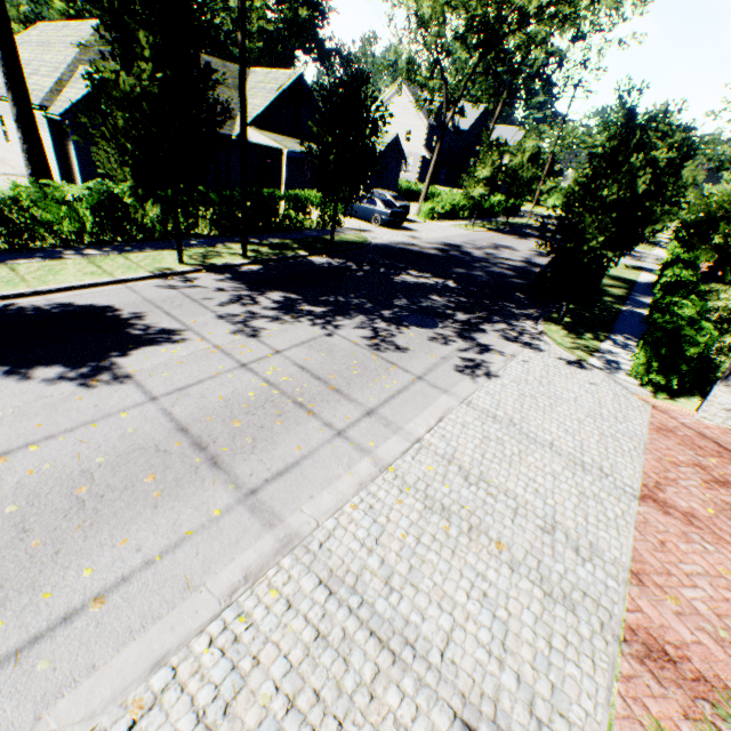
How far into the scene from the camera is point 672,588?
182 inches

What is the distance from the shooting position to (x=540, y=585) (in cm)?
443

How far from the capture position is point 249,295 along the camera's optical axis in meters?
10.7

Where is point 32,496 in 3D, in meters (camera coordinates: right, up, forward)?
(-4.00, -1.57, 4.39)

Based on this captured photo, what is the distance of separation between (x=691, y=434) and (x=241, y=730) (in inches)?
368

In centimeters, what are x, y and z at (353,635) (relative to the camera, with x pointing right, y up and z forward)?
(-12, -270, 365)

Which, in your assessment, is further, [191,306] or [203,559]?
[191,306]

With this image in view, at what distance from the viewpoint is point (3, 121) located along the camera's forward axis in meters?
21.4

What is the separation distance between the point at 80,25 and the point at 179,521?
31471 mm

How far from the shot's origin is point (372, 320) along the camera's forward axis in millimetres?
10477

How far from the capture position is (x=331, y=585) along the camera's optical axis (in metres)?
4.03

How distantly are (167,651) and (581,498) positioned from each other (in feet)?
19.0

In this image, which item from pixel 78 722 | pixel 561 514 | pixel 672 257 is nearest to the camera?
pixel 78 722

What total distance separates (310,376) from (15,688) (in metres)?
5.42

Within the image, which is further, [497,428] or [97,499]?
[497,428]

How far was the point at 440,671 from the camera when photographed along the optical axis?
350 centimetres

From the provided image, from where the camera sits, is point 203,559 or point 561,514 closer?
point 203,559

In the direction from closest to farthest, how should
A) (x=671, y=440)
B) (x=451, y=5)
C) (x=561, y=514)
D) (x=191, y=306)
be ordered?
1. (x=561, y=514)
2. (x=671, y=440)
3. (x=191, y=306)
4. (x=451, y=5)

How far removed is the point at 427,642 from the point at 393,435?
10.2ft

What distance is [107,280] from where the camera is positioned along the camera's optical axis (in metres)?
9.75

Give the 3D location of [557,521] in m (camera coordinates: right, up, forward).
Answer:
(2.79, -2.26, 5.30)

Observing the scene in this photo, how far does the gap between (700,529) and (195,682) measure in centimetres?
691

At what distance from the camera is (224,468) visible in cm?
518
